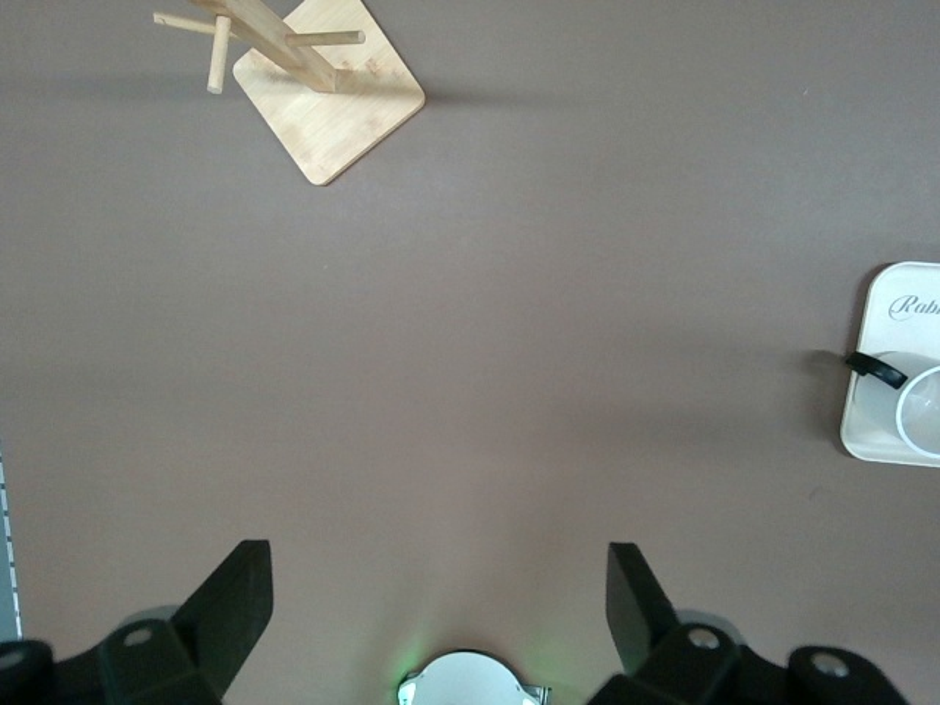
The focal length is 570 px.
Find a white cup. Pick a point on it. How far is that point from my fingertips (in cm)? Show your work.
Where the fingertips would meet: pixel (438, 574), depth ≈ 16.4 cm
White cup: pixel (899, 382), depth ≈ 54.8 cm
Forward = object depth − fingertip depth = 54.8 − 16.4 = 38.4 cm
Right of the fingertips ≈ 42.3 cm
Down from the fingertips ≈ -3.9 cm
Distance = √(forward² + right² + down²) = √(38.4² + 42.3² + (-3.9)²) = 57.3 cm
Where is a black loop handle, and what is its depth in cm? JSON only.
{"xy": [862, 363], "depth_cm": 57.7}
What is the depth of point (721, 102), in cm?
59.1
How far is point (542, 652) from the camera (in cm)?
73.1
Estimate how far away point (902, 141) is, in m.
0.580
